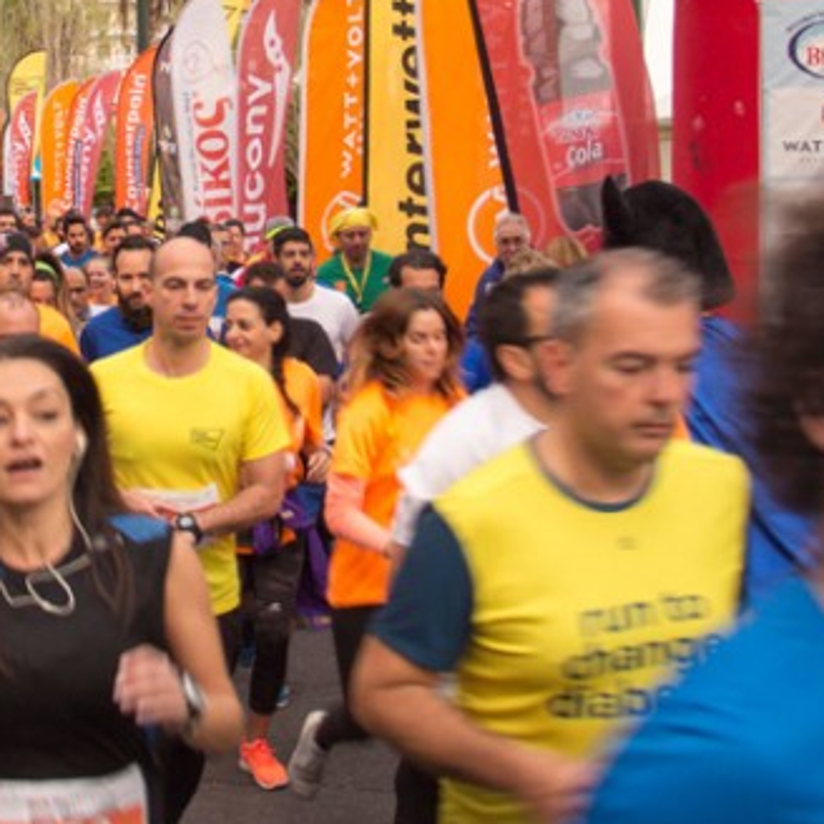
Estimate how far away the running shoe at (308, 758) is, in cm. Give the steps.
Edge pixels: (323, 709), (297, 794)
True size parallel to the image plane ≈ 27.6 cm
Size in pixels = sqrt((323 - 297)^2 + (794 - 709)^2) = 89 px
Focal length ≈ 1760 px
Depth = focal length * true size / size in pixels = 1760 * 27.6 / 89 = 545.8 cm
